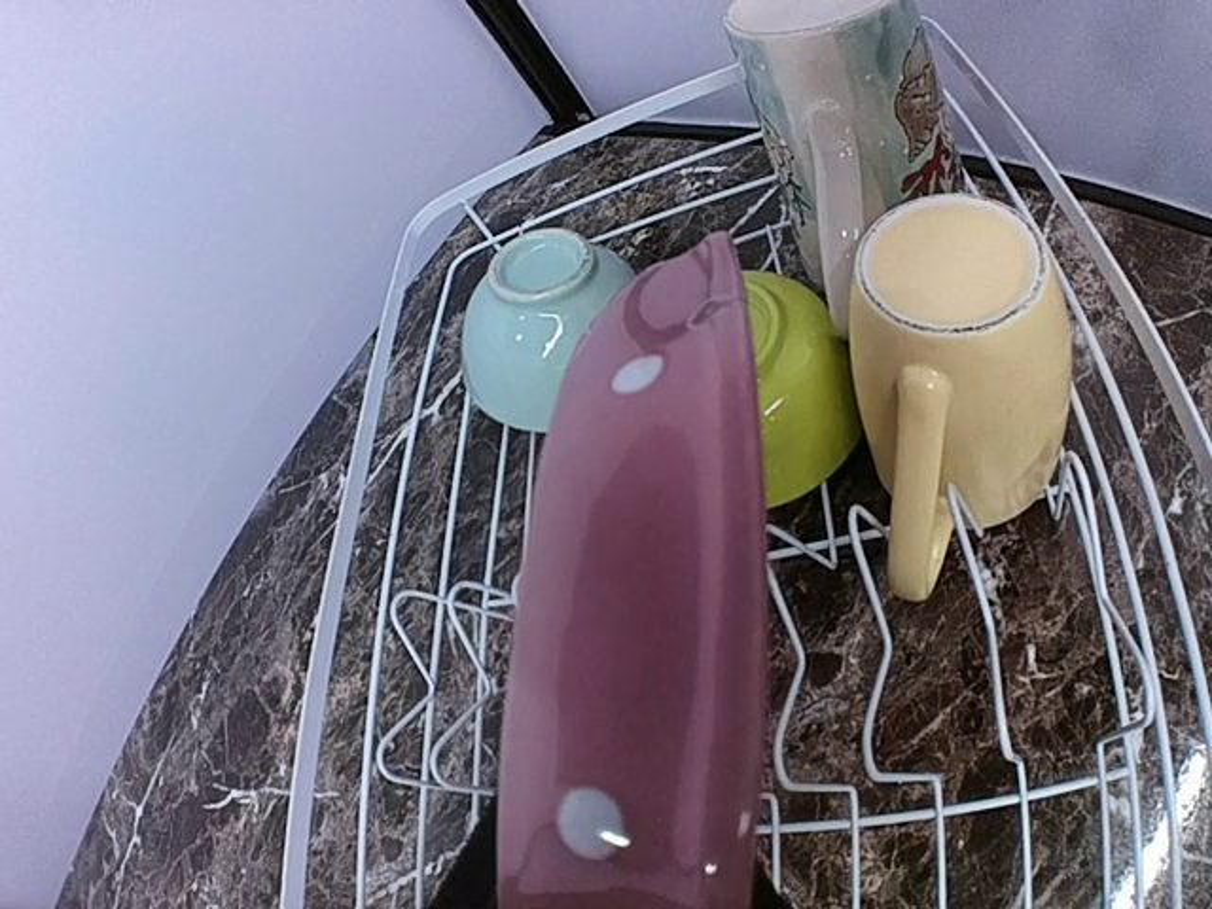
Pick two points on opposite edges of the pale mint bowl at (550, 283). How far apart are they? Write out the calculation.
Physical size ≈ 10.1 cm
Edge pixels: (482, 410), (580, 237)
Size in the image = √((580 − 482)² + (410 − 237)²) = 199 px
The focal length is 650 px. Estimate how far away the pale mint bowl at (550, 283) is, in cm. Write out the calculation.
Depth = focal length × physical size / size in the image = 650 × 10.1 / 199 = 33.0 cm
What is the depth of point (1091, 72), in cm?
25.4
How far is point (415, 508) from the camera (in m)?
0.41
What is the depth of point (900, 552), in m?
0.18
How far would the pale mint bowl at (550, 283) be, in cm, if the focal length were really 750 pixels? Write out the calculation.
Depth = focal length × physical size / size in the image = 750 × 10.1 / 199 = 38.1 cm
